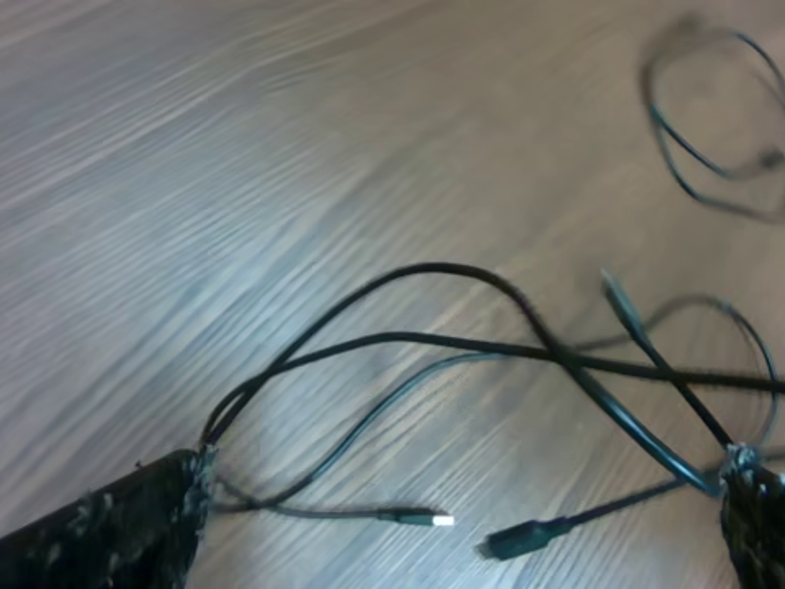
> How far does the black plug at (522,539) sit from the gripper fingertips?
33.5 cm
